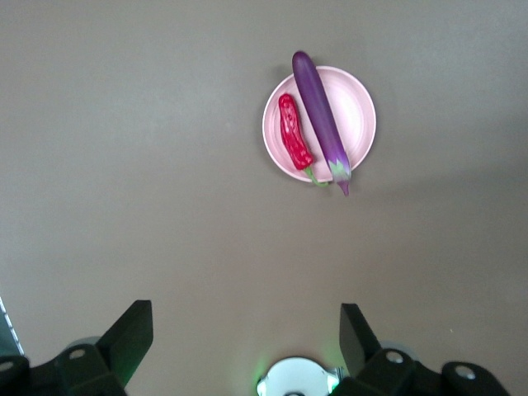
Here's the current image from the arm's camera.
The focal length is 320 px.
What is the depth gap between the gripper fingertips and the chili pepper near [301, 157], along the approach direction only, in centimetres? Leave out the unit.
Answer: 41.0
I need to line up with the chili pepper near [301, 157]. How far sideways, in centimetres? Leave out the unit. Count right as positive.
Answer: 7.1
